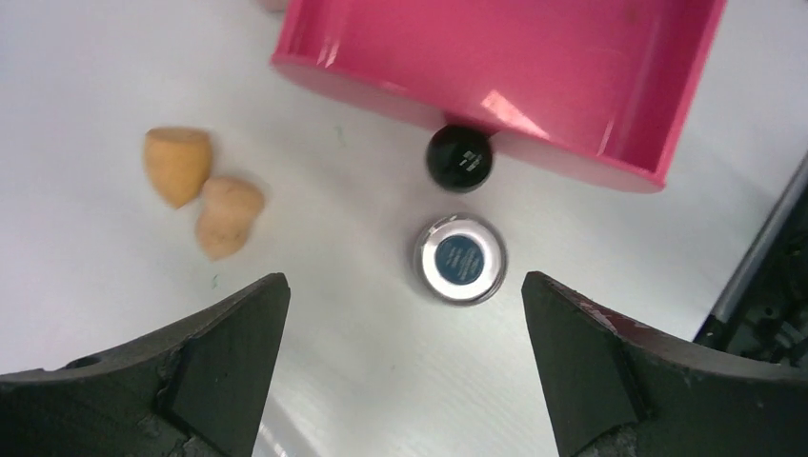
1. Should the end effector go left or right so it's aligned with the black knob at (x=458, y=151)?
right
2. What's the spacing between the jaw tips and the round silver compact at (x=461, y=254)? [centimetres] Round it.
14 cm
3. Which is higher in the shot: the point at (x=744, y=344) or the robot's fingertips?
the robot's fingertips
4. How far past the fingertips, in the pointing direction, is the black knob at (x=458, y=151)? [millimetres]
57 mm
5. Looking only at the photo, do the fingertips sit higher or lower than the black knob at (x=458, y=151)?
lower
